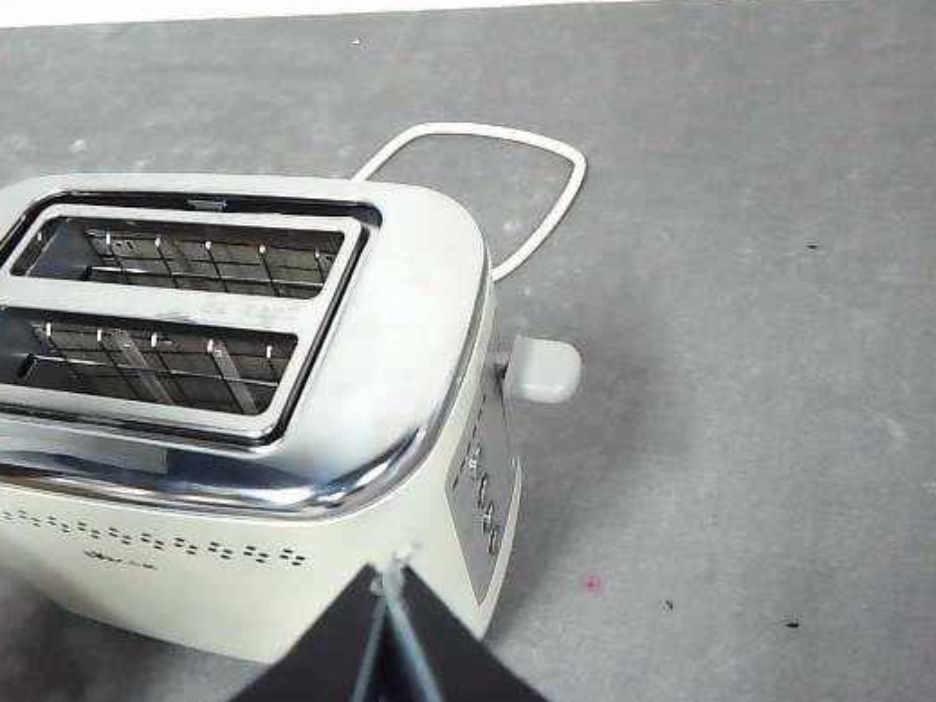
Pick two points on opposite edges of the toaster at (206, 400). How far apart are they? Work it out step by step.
Actual size: about 22.3 cm
Opposite edges: (197, 646), (216, 175)
Size in pixels = sqrt((216 - 197)^2 + (646 - 175)^2) = 471 px
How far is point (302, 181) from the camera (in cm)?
34.4
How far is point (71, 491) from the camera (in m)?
0.279
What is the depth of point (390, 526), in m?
0.270
